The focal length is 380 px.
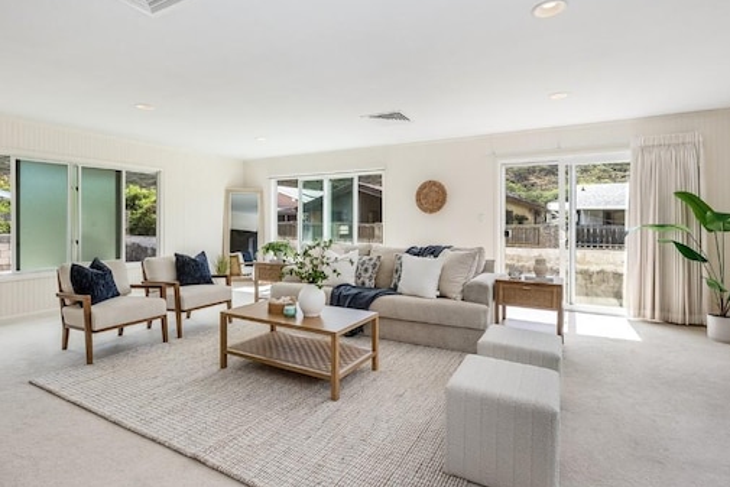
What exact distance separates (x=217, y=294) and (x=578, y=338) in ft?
13.1

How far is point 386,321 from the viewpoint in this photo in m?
3.95

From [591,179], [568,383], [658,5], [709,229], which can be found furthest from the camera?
[591,179]

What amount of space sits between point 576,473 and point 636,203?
382 centimetres

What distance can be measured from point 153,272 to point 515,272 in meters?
4.10

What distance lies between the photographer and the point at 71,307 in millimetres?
3529

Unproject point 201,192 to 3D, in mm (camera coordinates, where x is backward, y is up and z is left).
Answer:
(-6807, 940, 2959)

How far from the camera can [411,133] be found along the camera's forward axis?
5.22 metres

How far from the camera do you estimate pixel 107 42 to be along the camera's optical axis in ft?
8.30

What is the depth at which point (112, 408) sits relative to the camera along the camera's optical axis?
8.24ft

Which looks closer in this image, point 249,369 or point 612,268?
point 249,369

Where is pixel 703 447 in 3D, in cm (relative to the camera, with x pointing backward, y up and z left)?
(-208, -110, -184)

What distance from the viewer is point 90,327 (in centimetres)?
328

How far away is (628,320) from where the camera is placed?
456cm

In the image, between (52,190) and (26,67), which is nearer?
(26,67)

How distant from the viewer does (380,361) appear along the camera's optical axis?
3324 millimetres

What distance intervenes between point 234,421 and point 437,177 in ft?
14.3

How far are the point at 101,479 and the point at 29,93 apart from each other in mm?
3668

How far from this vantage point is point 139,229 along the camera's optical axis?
5987 mm

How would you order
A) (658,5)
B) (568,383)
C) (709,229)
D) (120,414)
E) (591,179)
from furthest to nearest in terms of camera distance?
(591,179)
(709,229)
(568,383)
(120,414)
(658,5)

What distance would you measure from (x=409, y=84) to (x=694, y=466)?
3.17m

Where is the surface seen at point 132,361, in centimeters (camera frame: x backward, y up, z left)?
(-331, -100, 199)

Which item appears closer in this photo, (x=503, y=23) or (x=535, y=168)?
(x=503, y=23)
